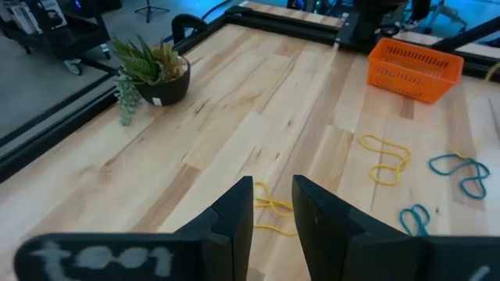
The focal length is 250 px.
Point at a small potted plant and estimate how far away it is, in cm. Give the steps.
Location: (155, 69)
Edges: (117, 81), (189, 77)
Span in pixels = sqrt((189 - 117)**2 + (81 - 77)**2) = 72 px
Real span ~ 11.4 cm
Distance = focal length * real span / span in pixels = 250 * 11.4 / 72 = 39.6 cm
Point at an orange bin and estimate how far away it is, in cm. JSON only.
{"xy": [430, 78], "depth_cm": 43.9}
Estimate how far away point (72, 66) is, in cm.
202.3
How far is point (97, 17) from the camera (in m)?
2.128
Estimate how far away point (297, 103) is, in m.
0.464
